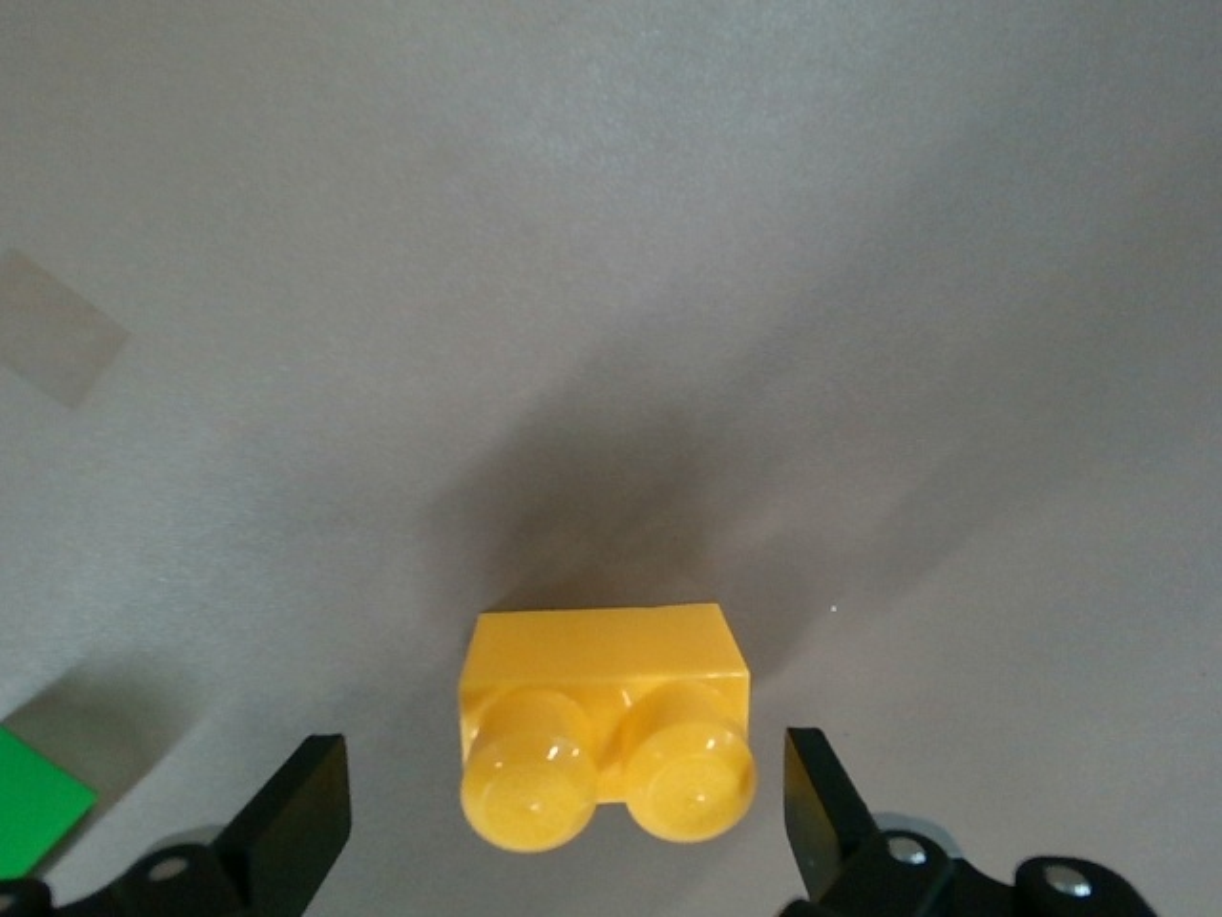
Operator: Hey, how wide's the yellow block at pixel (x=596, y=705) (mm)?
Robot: 61 mm
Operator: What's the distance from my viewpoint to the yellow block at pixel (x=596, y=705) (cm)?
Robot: 15.9 cm
